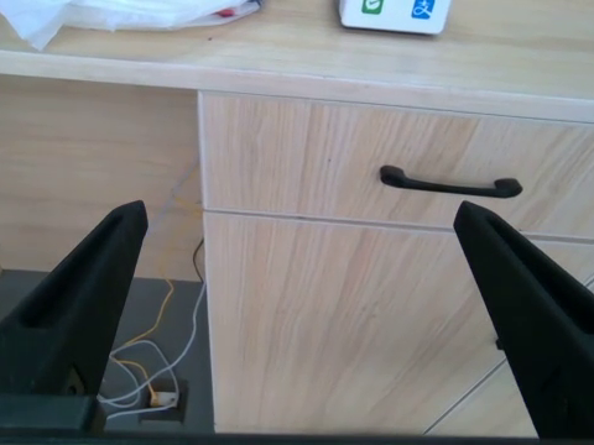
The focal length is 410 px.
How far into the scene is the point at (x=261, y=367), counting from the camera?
66.1 cm or so.

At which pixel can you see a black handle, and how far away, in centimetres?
(x=451, y=186), 36.6 cm

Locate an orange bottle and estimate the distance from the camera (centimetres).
I don't see the orange bottle anywhere in the frame.

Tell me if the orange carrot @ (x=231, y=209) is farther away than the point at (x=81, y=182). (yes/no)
I don't see any orange carrot in this image.

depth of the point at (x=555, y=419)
The camera is 8.8 cm from the point at (x=555, y=419).

